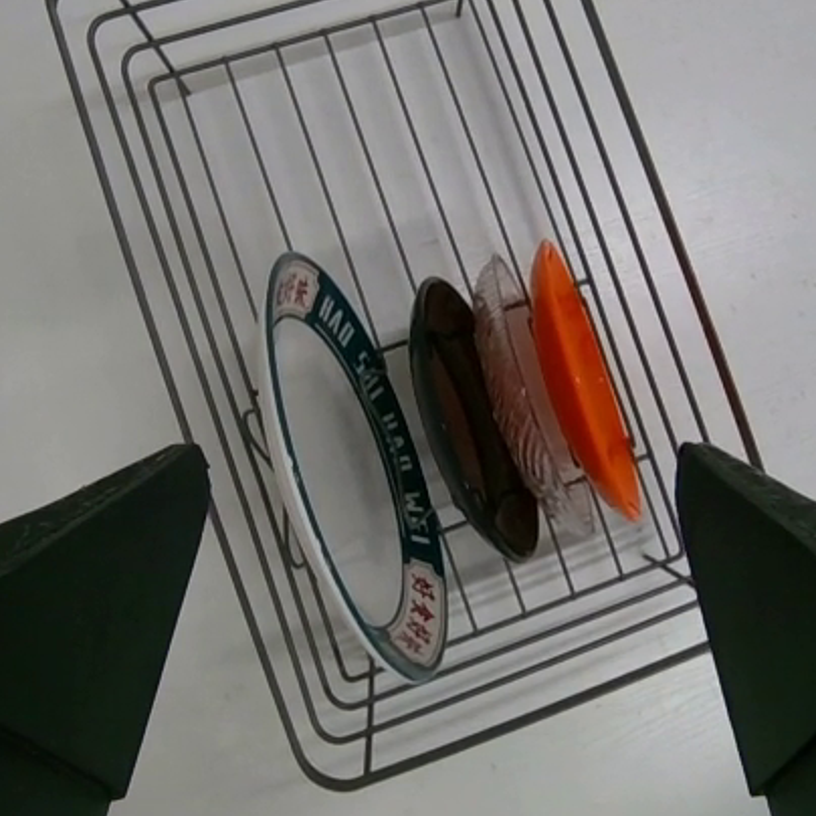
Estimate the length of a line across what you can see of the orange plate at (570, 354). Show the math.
Real span ≈ 12.6 cm
Edges: (538, 252), (616, 507)
Span in pixels = √((616 − 538)² + (507 − 252)²) = 267 px
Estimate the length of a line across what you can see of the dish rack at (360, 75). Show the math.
Real span ≈ 32.4 cm
Edges: (168, 389), (670, 218)
Span in pixels = √((670 − 168)² + (389 − 218)²) = 530 px
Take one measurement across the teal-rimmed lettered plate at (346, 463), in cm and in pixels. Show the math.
Real span ≈ 18.0 cm
Edges: (274, 266), (423, 679)
Span in pixels = √((423 − 274)² + (679 − 266)²) = 439 px
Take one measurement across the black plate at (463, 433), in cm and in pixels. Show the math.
Real span ≈ 13.5 cm
Edges: (420, 286), (511, 559)
Span in pixels = √((511 − 420)² + (559 − 286)²) = 288 px
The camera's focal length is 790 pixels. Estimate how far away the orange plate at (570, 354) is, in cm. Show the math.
Distance from the camera = focal length × real span ÷ span in pixels = 790 × 12.6 ÷ 267 = 37.3 cm
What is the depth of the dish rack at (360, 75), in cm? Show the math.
Distance from the camera = focal length × real span ÷ span in pixels = 790 × 32.4 ÷ 530 = 48.3 cm
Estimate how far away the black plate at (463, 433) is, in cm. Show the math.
Distance from the camera = focal length × real span ÷ span in pixels = 790 × 13.5 ÷ 288 = 37.0 cm
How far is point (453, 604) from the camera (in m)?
0.46
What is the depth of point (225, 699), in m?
0.45
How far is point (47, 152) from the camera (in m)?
0.46
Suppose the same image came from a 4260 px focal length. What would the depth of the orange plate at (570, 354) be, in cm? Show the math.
Distance from the camera = focal length × real span ÷ span in pixels = 4260 × 12.6 ÷ 267 = 201.0 cm
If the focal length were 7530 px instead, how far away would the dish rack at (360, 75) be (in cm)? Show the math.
Distance from the camera = focal length × real span ÷ span in pixels = 7530 × 32.4 ÷ 530 = 460.3 cm
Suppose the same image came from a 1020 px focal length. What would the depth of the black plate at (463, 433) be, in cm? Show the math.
Distance from the camera = focal length × real span ÷ span in pixels = 1020 × 13.5 ÷ 288 = 47.8 cm
